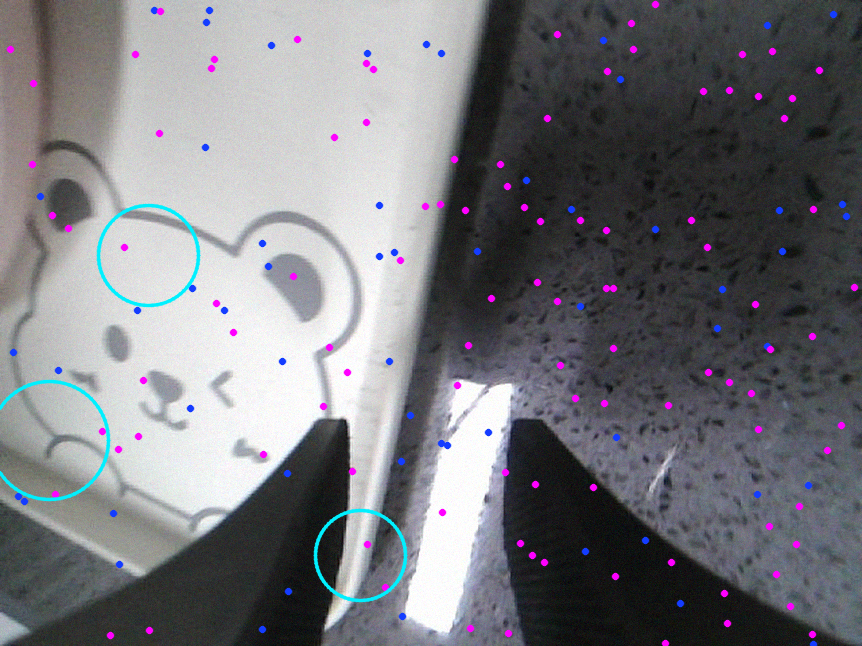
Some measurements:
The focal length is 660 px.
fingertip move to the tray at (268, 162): left: 1.4 inches, up: 1.8 inches, forward: 1.9 inches
